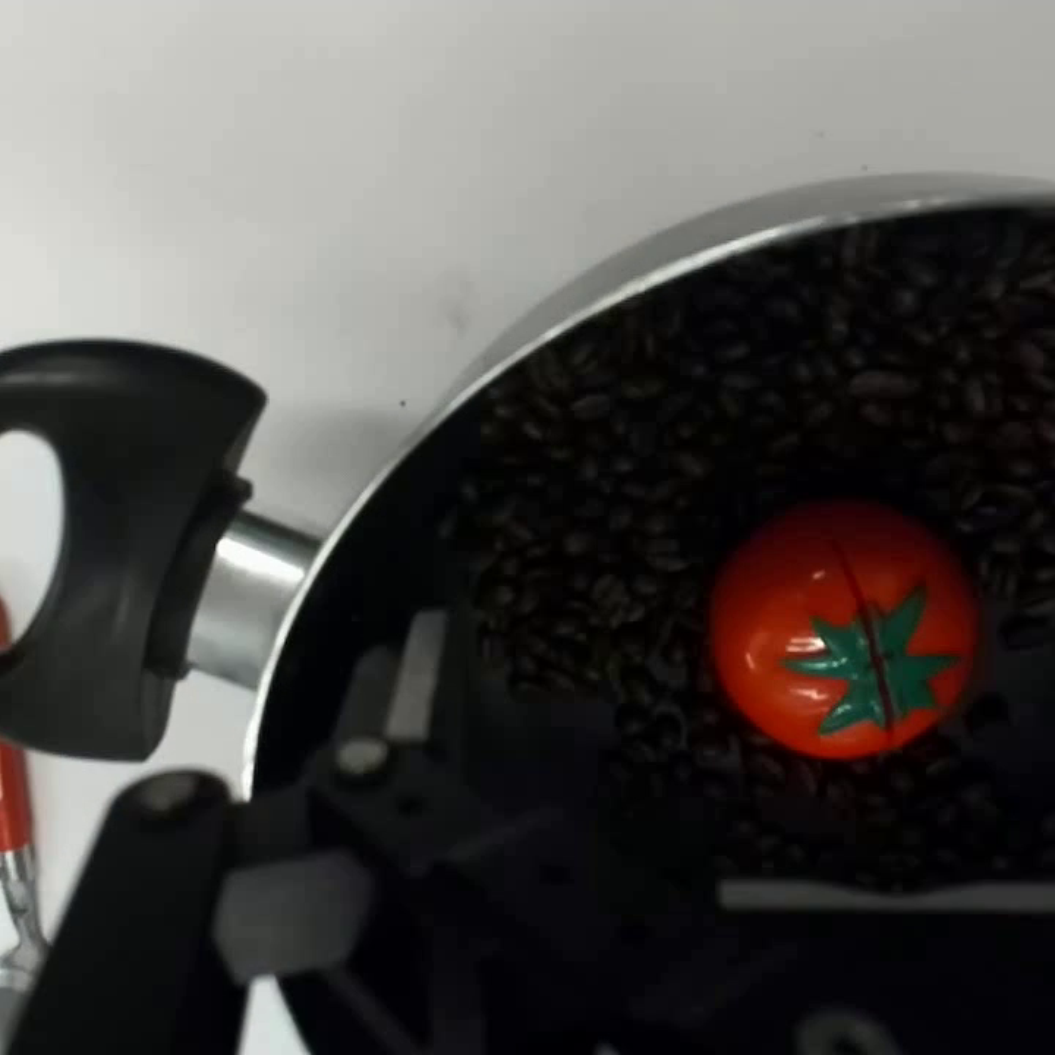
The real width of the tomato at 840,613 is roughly 5.8 centimetres.
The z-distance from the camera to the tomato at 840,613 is 22.7 centimetres.
